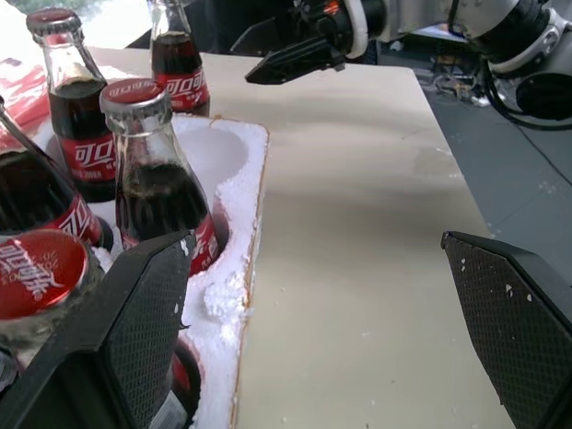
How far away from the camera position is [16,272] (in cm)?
8.2

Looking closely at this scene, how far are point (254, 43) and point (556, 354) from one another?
0.39m

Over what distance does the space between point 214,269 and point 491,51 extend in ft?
1.02

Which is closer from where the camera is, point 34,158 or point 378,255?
point 34,158

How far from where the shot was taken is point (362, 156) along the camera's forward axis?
0.41 meters

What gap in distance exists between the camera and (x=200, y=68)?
0.35 metres

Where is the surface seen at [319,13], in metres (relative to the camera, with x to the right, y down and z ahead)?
(0.028, -0.169, 0.301)

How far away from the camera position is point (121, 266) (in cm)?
7.5

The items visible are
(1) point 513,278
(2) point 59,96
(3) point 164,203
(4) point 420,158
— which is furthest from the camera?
(4) point 420,158

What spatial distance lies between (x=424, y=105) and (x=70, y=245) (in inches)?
20.43

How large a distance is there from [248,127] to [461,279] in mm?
204

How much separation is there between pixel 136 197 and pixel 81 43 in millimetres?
128

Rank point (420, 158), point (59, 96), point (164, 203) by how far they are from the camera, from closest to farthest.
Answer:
point (164, 203) < point (59, 96) < point (420, 158)

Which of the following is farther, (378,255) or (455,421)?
(378,255)

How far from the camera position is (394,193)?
1.211ft

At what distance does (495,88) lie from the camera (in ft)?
1.13

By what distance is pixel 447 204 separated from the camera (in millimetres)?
363

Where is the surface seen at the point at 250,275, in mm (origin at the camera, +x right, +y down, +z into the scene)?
(-17, 30, 179)

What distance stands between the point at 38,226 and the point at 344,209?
0.24 m

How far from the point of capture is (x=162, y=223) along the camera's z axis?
0.18 m

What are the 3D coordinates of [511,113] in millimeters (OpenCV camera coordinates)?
(227, -102, 360)

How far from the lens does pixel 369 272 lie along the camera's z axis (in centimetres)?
29.6

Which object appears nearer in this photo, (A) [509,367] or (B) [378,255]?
(A) [509,367]
